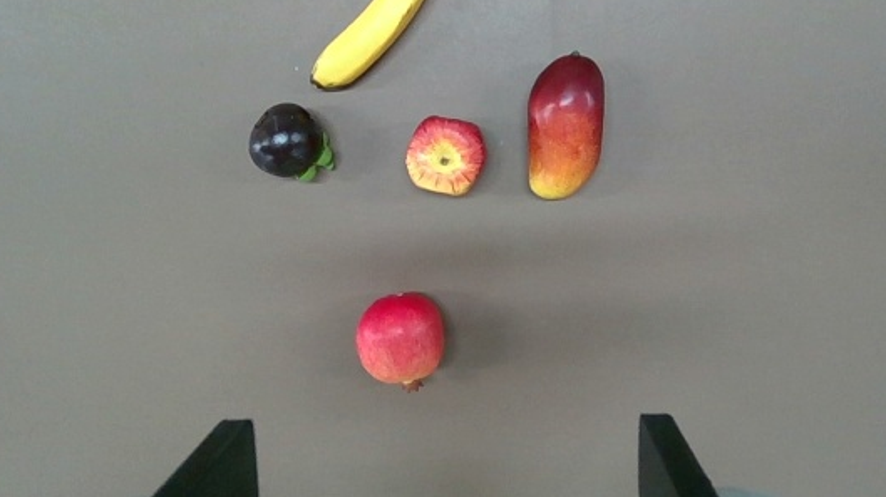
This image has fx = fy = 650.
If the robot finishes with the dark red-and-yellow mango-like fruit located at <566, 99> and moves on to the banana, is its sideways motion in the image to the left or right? left
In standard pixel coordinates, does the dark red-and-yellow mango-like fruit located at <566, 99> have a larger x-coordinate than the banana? yes
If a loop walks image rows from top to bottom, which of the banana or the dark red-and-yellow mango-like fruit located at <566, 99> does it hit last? the dark red-and-yellow mango-like fruit
